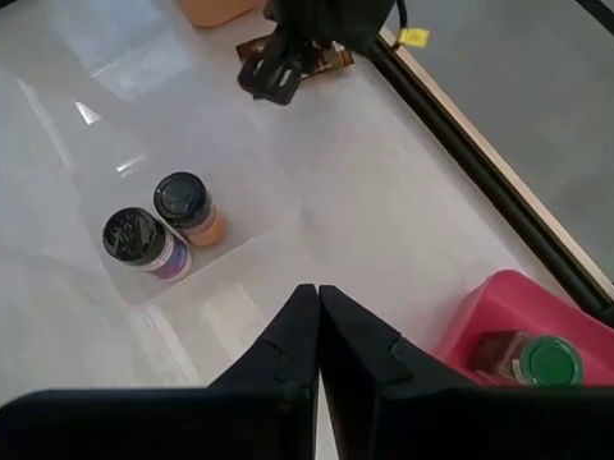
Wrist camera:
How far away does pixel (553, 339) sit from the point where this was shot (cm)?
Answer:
31.4 cm
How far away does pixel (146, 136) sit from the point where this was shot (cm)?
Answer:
47.2 cm
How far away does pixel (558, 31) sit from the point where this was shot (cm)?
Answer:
156.6 cm
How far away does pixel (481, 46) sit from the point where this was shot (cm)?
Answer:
154.3 cm
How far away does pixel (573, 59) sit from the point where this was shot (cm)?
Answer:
153.5 cm
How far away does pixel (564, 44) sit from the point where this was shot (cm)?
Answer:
155.1 cm
